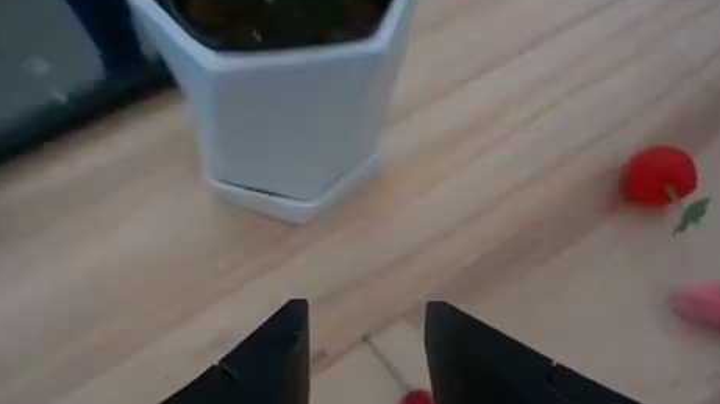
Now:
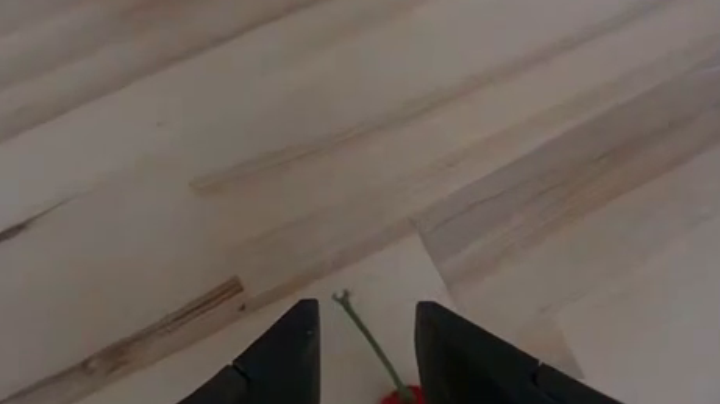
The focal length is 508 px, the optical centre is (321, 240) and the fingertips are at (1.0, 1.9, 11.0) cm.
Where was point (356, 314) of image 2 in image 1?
[374, 345]
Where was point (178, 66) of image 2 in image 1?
[282, 262]
